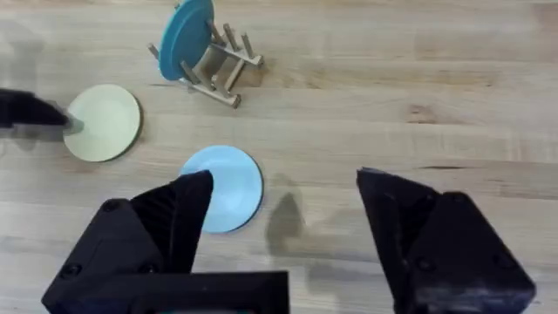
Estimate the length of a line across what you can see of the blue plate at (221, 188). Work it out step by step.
True size ≈ 11.5 cm
Edges: (210, 146), (241, 226)
Size in the image = √((241 - 210)² + (226 - 146)²) = 86 px
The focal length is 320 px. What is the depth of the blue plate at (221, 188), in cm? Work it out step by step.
Depth = focal length · true size / size in the image = 320 · 11.5 / 86 = 42.8 cm
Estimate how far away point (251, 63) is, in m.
0.447
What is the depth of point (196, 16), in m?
0.375
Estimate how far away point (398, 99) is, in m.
0.430
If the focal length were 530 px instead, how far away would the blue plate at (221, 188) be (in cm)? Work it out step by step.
Depth = focal length · true size / size in the image = 530 · 11.5 / 86 = 70.9 cm
